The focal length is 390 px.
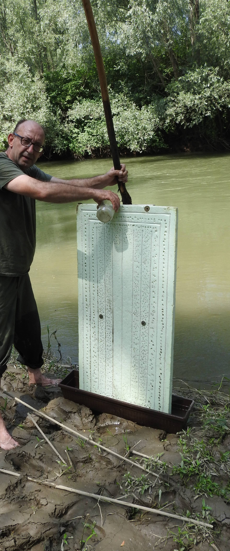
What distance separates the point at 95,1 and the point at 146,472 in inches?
793

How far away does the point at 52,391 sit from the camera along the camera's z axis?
284 centimetres

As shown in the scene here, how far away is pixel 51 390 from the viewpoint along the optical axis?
2848 mm

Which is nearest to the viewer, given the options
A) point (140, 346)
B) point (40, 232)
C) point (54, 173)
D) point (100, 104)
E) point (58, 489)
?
point (58, 489)

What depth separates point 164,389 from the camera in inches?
87.8

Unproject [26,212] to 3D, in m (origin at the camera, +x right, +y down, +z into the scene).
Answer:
(-0.53, -0.38, 2.35)

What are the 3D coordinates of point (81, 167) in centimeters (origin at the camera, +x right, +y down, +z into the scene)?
(-161, -527, 1898)

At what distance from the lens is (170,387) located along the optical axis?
221 centimetres

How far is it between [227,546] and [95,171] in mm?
16284

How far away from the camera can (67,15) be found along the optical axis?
17.1 metres

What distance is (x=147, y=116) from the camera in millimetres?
19109

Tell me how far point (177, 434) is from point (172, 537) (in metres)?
0.65

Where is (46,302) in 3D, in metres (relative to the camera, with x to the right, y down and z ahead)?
(-0.82, 0.32, 4.64)

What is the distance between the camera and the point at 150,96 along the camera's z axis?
20.5 meters

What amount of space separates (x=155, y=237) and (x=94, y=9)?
755 inches

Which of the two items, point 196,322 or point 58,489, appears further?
point 196,322

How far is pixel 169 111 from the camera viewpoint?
60.0ft

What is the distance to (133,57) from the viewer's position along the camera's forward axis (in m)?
19.2

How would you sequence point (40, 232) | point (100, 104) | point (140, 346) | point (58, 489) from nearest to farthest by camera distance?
point (58, 489) < point (140, 346) < point (40, 232) < point (100, 104)

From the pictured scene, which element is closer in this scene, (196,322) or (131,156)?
(196,322)

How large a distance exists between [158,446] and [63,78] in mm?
25351

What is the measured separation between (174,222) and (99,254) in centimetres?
54

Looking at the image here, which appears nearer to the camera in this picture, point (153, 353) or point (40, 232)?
point (153, 353)
